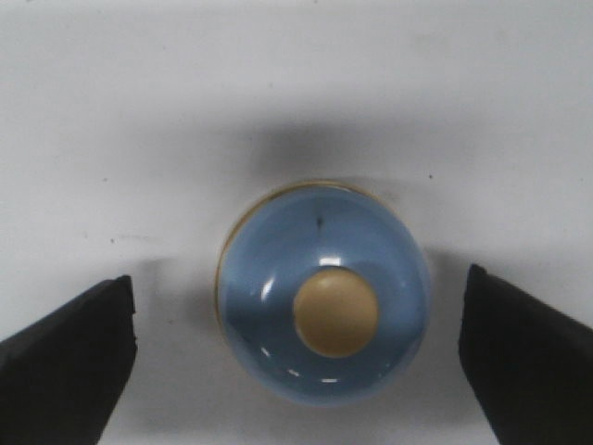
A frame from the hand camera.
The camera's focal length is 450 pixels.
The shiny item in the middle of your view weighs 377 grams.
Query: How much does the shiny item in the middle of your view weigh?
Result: 377 grams
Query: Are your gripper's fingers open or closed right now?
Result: Open
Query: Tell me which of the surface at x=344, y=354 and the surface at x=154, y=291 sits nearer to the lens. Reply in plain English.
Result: Of the surface at x=154, y=291 and the surface at x=344, y=354, the one nearer the lens is the surface at x=344, y=354.
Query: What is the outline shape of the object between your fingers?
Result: Its outline is round.
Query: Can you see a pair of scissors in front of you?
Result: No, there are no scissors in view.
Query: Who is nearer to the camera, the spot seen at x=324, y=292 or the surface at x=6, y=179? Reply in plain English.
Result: In this photo, of the spot seen at x=324, y=292 and the surface at x=6, y=179, the one closer to the camera is the spot seen at x=324, y=292.
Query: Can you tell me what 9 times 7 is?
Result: 63
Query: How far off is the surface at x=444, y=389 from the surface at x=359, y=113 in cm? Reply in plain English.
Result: From the surface at x=359, y=113 to the surface at x=444, y=389 it is 9.5 cm.
